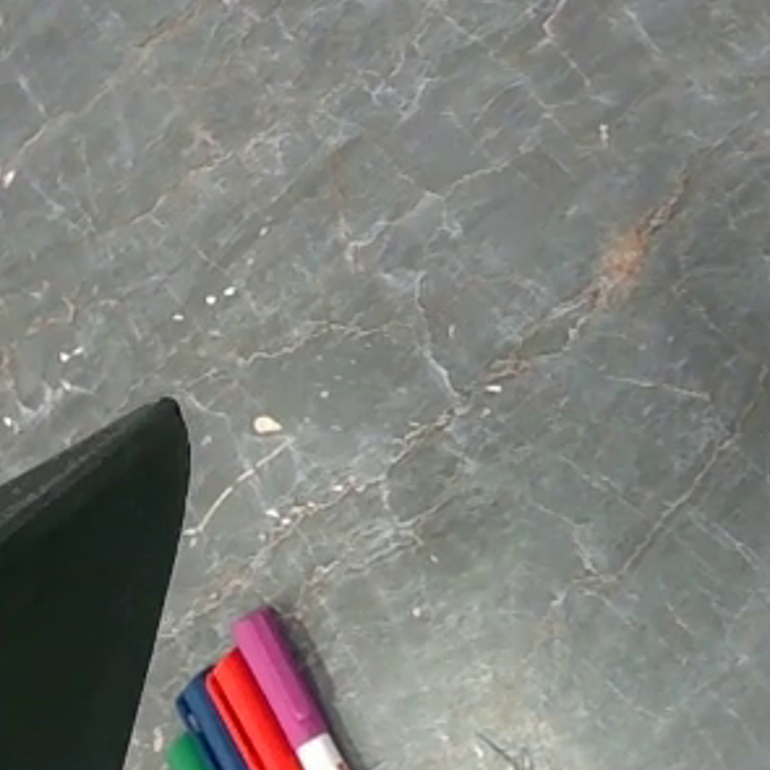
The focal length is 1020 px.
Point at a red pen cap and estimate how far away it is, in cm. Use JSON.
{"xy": [236, 690], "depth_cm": 29.2}
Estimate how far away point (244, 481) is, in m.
0.314
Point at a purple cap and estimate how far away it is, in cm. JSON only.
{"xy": [259, 632], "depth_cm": 29.2}
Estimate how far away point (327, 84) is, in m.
0.327
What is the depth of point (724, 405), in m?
0.268
